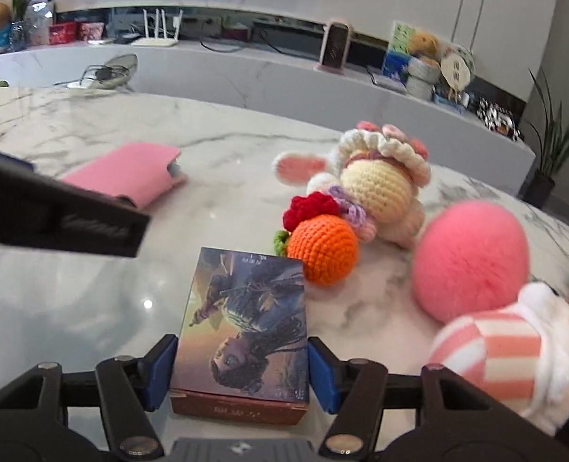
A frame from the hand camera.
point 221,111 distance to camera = 416 millimeters
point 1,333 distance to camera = 134 millimeters
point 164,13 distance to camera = 1360 millimeters
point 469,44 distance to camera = 1272 millimeters
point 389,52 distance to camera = 1363 millimeters
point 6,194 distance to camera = 81 millimeters
